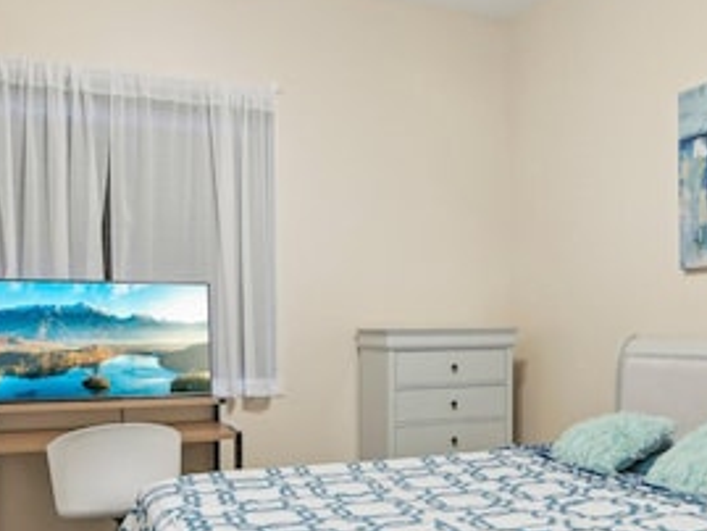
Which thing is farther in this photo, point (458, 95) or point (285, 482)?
point (458, 95)

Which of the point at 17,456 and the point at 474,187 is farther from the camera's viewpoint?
the point at 474,187

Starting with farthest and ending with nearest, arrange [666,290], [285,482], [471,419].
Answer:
1. [471,419]
2. [666,290]
3. [285,482]

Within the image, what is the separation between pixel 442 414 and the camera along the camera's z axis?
162 inches

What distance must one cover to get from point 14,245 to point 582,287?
270 cm

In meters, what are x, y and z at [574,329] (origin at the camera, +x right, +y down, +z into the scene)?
(1.16, 0.33, 4.15)

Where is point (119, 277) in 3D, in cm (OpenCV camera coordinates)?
(-108, 6, 401)

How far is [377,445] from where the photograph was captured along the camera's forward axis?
4.19 m

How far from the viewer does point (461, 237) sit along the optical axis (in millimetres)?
4710

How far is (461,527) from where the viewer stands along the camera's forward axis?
216cm

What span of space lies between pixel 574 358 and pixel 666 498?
173 centimetres

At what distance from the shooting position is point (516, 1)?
15.0 feet

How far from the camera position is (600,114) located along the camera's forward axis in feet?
13.0

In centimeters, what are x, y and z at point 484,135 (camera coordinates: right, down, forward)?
(80, -77, 481)

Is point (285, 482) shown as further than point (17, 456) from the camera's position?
No

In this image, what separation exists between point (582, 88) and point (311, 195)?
5.01 ft

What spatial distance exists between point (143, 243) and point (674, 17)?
2665 mm

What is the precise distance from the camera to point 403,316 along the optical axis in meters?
4.57

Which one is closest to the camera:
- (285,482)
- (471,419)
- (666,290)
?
(285,482)

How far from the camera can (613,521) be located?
2142 mm

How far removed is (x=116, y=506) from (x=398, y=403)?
4.50ft

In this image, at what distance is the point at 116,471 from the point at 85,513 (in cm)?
19

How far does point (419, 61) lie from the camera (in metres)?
4.68
